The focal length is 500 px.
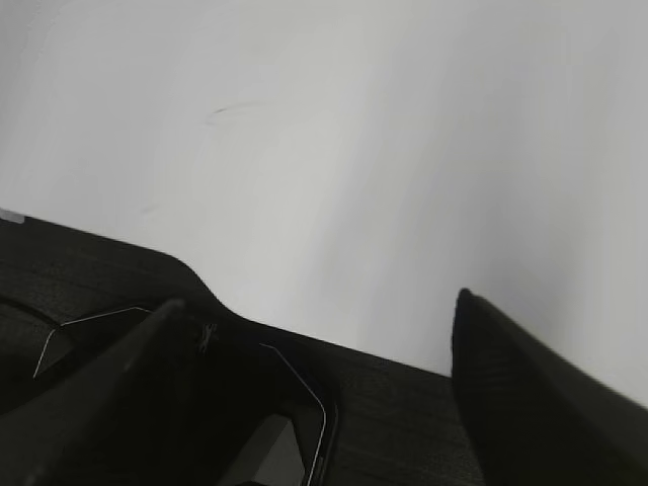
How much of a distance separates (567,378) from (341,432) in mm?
961

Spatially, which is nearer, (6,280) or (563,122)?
(563,122)

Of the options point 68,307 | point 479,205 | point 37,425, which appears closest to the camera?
point 37,425

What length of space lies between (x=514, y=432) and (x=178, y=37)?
1.021 ft

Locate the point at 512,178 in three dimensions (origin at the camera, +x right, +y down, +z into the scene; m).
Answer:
(0.111, -0.027, 0.296)

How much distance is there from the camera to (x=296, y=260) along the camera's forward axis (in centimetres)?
29.6

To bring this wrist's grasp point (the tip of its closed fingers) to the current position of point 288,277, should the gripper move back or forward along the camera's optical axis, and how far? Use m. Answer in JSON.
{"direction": "forward", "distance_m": 0.173}

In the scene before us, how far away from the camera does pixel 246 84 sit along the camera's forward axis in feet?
1.037

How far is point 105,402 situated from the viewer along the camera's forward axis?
0.250 feet

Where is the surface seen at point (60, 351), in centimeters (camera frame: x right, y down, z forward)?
(-56.0, 26.8, 105.4)

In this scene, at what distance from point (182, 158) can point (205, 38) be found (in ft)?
0.264

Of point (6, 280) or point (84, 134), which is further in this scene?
point (6, 280)

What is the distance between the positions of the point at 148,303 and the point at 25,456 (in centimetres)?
106.4

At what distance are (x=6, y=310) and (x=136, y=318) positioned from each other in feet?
0.956

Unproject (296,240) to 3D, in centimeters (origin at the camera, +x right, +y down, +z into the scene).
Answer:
(-1.8, 0.9, 29.8)

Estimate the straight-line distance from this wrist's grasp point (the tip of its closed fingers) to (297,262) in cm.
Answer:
17.5

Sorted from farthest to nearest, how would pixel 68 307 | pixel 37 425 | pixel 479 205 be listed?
pixel 68 307, pixel 479 205, pixel 37 425

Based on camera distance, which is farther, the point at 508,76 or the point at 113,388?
the point at 508,76

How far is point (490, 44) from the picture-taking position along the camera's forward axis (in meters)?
0.311

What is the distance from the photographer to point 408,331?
28.5 centimetres

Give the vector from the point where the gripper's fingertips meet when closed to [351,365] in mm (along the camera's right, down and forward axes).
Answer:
(52, 252, 863)

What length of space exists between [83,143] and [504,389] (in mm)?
302

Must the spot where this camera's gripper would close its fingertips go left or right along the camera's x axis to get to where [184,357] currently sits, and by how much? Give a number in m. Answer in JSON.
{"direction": "left", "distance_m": 0.031}

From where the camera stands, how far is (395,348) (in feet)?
0.932

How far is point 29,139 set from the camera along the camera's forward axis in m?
0.319

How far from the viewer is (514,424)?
0.294 ft

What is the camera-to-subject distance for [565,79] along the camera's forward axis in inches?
11.97
